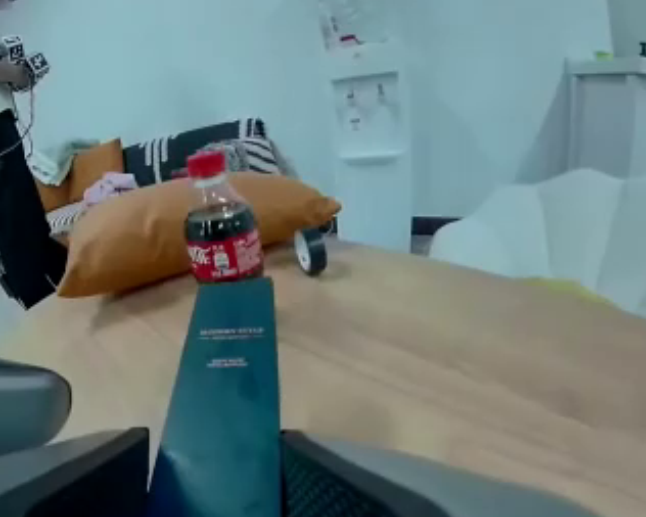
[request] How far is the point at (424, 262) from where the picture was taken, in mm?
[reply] 376 mm
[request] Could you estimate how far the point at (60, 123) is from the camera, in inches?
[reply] 64.8 in
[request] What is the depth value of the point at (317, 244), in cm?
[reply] 34.1 cm
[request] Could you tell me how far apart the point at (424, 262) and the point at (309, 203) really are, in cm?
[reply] 15.3 cm
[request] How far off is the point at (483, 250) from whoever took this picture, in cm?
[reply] 81.5 cm
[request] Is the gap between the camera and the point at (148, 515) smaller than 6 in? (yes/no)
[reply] yes
